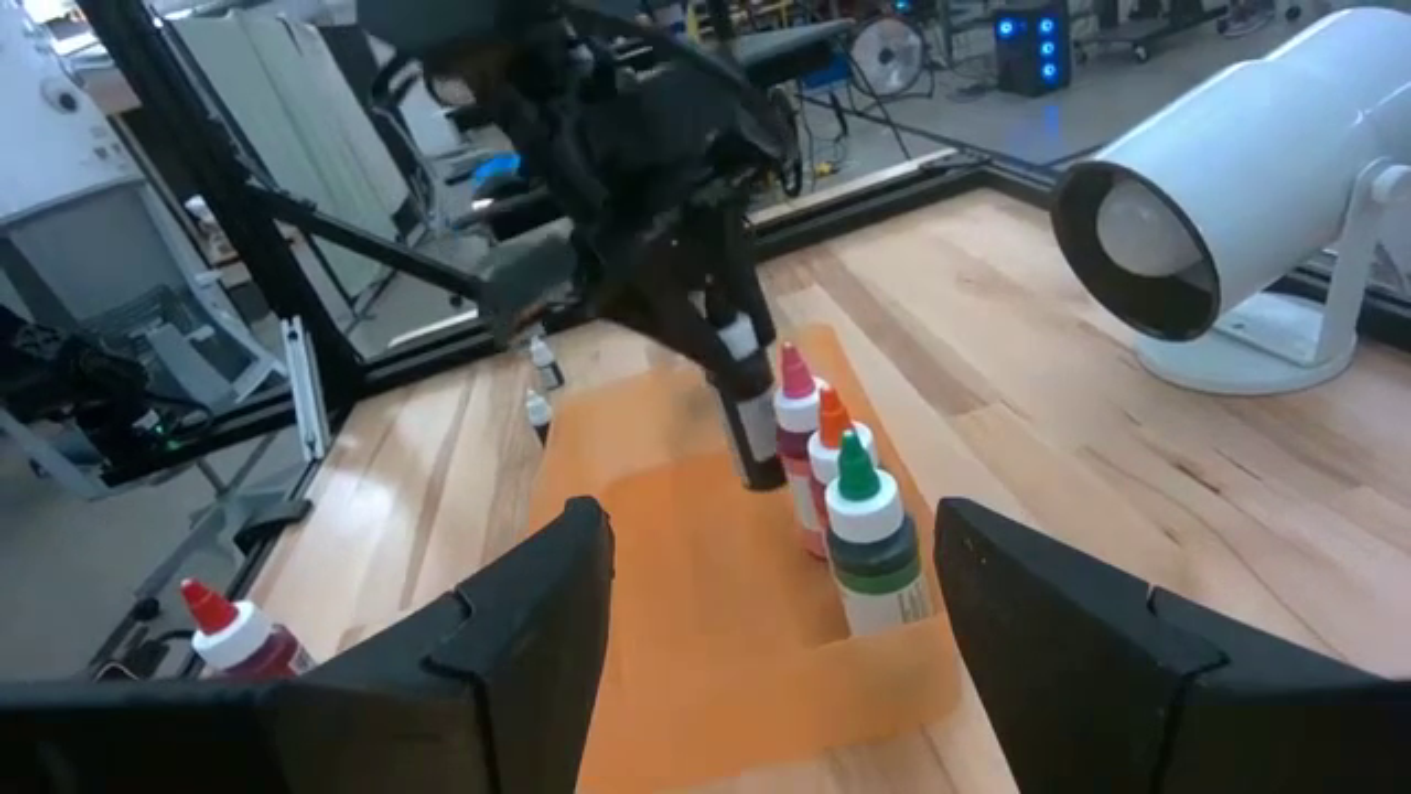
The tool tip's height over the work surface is 20.3 centimetres.
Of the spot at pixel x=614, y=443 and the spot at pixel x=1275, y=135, the spot at pixel x=1275, y=135 is higher.
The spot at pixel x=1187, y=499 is 0.0 centimetres above the work surface.
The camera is 27.6 centimetres above the work surface.
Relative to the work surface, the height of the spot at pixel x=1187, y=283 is 7.2 centimetres.
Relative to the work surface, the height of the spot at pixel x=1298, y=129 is 13.9 centimetres.
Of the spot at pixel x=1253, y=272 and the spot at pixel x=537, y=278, the spot at pixel x=1253, y=272 is lower.
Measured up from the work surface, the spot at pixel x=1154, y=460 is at 0.0 centimetres.
